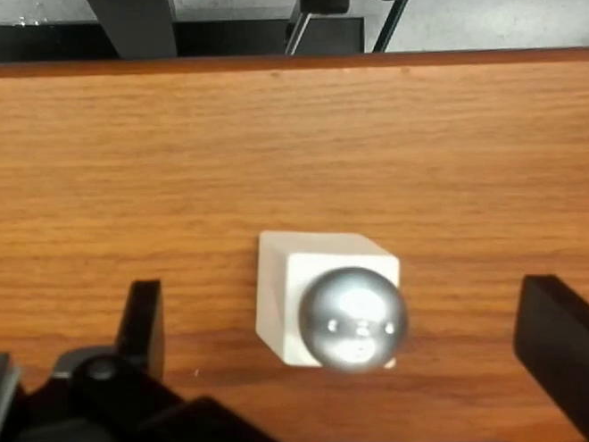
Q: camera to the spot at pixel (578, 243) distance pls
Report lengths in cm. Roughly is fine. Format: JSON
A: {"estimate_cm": 24}
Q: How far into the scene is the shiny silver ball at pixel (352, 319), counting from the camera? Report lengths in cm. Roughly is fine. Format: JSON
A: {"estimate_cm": 18}
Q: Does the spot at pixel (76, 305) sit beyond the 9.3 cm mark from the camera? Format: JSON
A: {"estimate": true}
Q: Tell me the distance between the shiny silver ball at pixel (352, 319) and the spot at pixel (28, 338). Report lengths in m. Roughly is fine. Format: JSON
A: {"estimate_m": 0.12}
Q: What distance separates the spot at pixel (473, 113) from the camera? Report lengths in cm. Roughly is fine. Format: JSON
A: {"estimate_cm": 24}
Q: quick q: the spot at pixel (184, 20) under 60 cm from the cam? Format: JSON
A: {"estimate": false}
